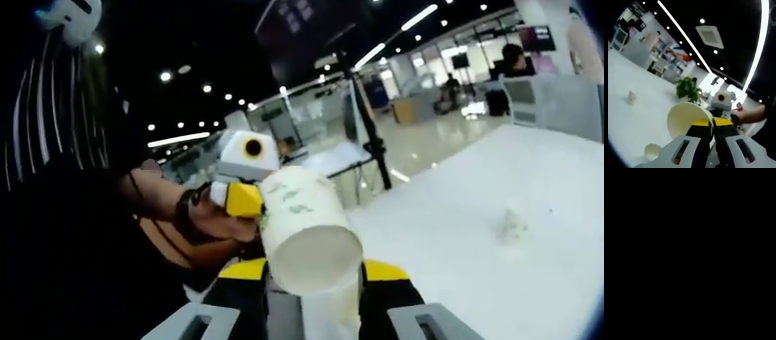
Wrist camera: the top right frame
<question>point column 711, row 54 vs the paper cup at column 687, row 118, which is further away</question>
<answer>point column 711, row 54</answer>
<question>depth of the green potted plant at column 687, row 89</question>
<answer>0.77 m</answer>
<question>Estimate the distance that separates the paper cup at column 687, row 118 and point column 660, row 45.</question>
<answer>5.37 m</answer>
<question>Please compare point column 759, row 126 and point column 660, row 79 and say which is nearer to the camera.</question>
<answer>point column 660, row 79</answer>
